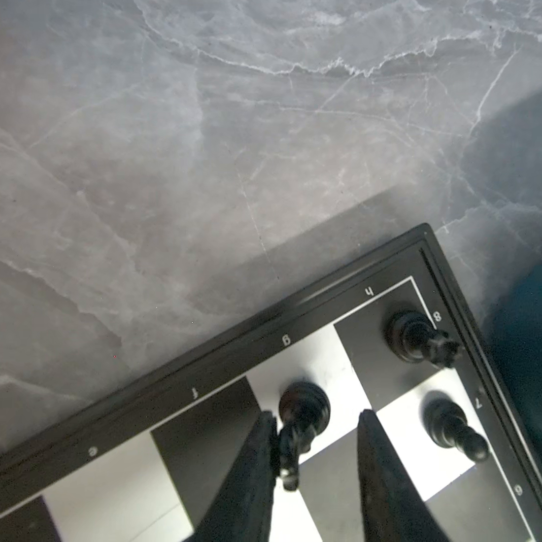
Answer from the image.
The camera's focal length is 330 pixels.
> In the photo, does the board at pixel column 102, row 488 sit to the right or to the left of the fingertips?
Left.
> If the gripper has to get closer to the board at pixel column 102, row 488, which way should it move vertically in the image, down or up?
Down.
